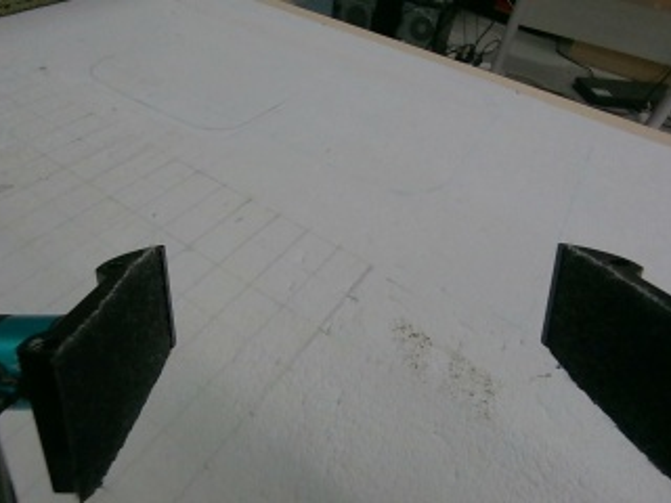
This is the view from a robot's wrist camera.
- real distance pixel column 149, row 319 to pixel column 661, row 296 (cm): 8.6
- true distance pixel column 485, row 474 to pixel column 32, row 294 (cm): 19.5
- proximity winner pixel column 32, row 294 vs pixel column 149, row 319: pixel column 149, row 319
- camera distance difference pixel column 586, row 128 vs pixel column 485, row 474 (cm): 19.8
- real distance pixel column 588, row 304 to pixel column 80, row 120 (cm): 30.6
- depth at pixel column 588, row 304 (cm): 8.6
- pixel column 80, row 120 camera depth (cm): 28.6
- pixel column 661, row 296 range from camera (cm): 7.3
